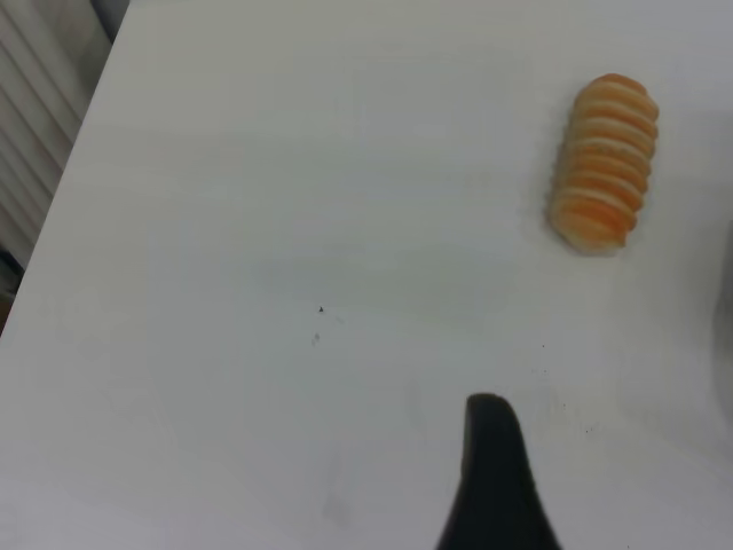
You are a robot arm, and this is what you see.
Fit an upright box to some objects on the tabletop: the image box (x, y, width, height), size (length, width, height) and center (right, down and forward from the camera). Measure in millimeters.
- orange striped bread roll: [550, 74, 109, 179], [136, 61, 40], [172, -78, 514] mm

